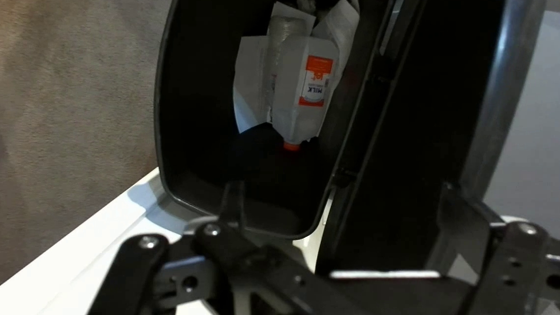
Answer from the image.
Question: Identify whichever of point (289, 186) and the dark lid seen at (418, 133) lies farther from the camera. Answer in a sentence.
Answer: Looking at point (289, 186) and the dark lid seen at (418, 133), the one further back is point (289, 186).

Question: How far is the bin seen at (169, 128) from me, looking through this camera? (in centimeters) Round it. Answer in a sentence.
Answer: The bin seen at (169, 128) sits 53 centimeters from the camera.

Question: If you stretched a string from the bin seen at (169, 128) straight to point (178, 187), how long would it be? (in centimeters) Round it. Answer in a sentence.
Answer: The 3D distance between the bin seen at (169, 128) and point (178, 187) comes to 9 centimeters.

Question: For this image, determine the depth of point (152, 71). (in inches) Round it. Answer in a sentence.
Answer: Point (152, 71) is at a depth of 42 inches.

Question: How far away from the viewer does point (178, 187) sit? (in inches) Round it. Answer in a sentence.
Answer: Point (178, 187) has a depth from the camera of 21 inches.

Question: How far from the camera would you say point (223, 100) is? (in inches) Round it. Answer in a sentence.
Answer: Point (223, 100) lies at roughly 29 inches from the camera.

